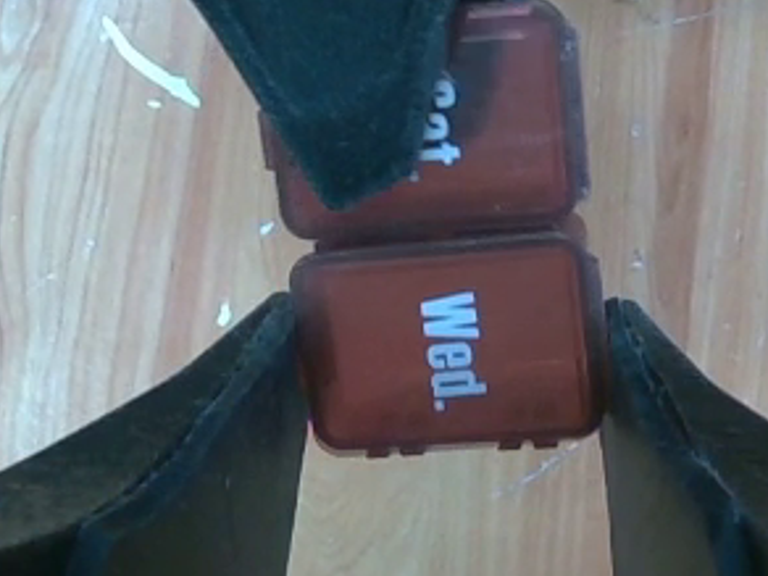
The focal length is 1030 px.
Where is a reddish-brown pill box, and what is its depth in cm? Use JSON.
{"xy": [445, 343], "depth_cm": 12.9}
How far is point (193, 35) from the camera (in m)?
0.282
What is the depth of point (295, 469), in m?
0.134
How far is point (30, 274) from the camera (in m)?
0.273
